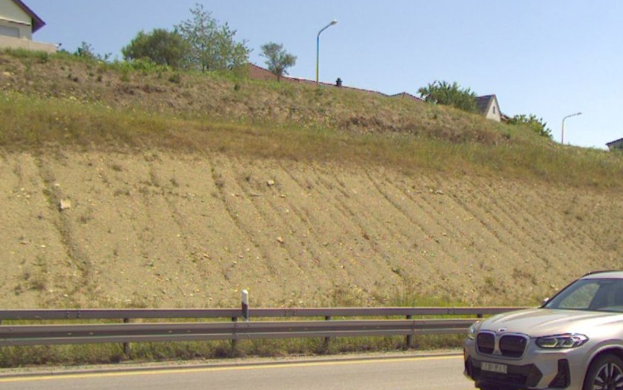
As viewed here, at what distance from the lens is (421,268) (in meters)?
22.0

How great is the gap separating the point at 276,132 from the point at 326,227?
22.0 feet

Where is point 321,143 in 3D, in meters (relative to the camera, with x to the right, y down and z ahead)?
(0.38, -1.89, 28.29)

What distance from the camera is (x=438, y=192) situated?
2777cm

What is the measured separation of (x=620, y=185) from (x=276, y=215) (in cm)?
2217

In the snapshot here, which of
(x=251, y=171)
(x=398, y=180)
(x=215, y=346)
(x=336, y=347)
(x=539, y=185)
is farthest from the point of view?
(x=539, y=185)

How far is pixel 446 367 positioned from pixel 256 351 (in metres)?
3.48

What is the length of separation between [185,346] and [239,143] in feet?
45.1

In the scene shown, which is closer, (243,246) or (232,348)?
(232,348)

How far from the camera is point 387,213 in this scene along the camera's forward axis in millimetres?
24520

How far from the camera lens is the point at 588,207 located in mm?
32042

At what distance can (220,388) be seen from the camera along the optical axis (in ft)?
29.9

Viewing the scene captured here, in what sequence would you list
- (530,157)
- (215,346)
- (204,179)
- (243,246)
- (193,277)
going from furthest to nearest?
(530,157), (204,179), (243,246), (193,277), (215,346)

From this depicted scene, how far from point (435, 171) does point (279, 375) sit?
66.1 feet

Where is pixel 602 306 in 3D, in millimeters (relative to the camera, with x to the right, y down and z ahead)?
(3790, 1391, 9279)

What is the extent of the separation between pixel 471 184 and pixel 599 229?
5724 millimetres

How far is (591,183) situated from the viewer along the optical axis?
35.2 metres

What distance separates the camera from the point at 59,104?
2359cm

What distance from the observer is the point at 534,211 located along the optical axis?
2928 cm

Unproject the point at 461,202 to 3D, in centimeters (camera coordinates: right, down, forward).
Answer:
(577, 30, 2787)

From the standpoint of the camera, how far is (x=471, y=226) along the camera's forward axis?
26.0 metres

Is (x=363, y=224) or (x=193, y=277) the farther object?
(x=363, y=224)

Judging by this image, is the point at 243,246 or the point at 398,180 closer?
the point at 243,246
